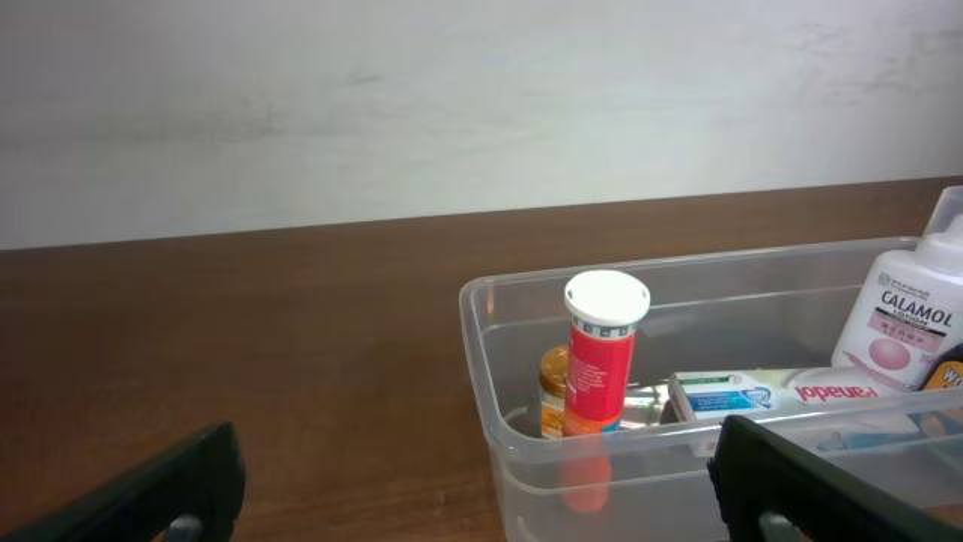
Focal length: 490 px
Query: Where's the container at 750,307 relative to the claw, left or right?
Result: right
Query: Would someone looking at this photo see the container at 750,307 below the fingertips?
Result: no
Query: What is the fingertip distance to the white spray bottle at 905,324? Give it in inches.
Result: 13.3 inches
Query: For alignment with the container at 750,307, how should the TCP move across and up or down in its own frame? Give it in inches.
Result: 7.2 inches to the right and 3.8 inches down
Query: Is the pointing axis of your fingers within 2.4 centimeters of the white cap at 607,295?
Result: no
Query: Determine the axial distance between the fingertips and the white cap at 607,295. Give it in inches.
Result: 4.2 inches
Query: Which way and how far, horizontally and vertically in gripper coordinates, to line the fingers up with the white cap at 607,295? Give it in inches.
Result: 2.0 inches to the right and 1.0 inches down
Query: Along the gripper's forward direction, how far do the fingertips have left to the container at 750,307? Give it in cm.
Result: 21.9 centimeters
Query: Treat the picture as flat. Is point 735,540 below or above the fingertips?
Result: below
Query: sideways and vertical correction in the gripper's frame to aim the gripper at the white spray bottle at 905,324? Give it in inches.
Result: 10.5 inches to the right and 3.6 inches down
